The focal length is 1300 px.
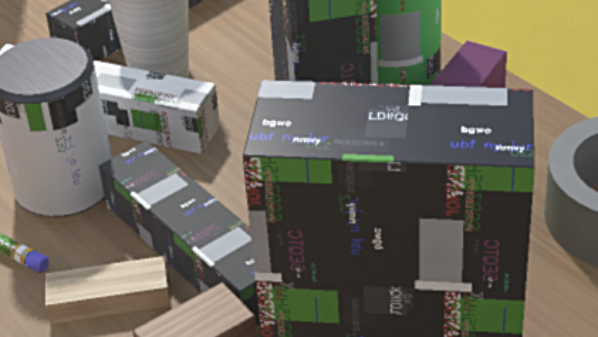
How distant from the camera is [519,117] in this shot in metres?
0.669

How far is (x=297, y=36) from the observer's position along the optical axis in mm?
840

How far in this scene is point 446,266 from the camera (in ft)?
2.263

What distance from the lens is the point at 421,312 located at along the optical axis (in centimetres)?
71.5

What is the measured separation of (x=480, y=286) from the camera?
69.6 centimetres

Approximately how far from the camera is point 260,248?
699 mm

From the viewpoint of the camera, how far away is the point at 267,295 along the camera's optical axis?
2.367 ft

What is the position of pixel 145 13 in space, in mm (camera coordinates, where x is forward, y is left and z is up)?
(981, 117, 118)

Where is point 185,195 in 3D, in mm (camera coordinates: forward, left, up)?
(882, 77, -18)

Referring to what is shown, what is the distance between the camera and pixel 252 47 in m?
1.080

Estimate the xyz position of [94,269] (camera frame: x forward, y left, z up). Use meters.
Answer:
(0.863, 0.135, -0.067)

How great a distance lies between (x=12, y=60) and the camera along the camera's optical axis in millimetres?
892
